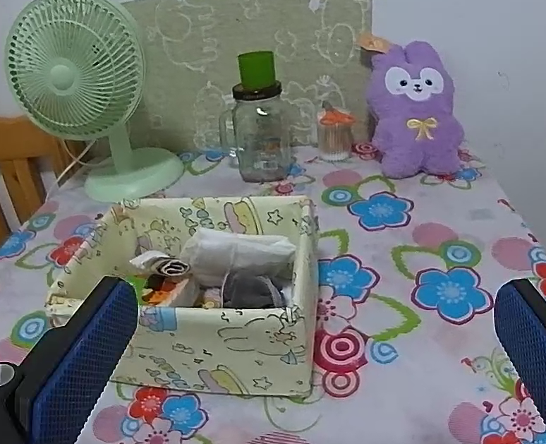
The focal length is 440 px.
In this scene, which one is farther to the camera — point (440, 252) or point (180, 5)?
point (180, 5)

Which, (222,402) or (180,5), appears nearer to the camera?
(222,402)

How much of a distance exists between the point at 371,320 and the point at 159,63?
570 millimetres

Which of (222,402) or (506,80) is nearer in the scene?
(222,402)

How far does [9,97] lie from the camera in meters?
0.762

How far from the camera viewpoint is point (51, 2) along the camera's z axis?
456 millimetres

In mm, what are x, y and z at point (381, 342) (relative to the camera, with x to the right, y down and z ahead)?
(91, 106, 359)

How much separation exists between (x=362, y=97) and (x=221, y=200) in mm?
412

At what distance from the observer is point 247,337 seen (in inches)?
11.18

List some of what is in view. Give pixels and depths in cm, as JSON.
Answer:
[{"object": "purple plush rabbit", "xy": [413, 109], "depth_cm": 58.7}, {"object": "flowered cloth", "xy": [389, 380], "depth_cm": 32.4}]

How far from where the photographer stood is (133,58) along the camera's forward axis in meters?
0.515

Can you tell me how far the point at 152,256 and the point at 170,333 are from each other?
4.27 inches

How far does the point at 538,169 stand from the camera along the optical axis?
739 millimetres

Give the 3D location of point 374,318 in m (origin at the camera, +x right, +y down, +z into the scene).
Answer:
(0.091, 0.090, 0.386)

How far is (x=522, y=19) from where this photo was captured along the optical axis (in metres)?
0.598

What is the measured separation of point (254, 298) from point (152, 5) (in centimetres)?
55.6

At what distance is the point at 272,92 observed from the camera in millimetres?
584

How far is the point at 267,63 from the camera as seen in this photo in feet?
1.882
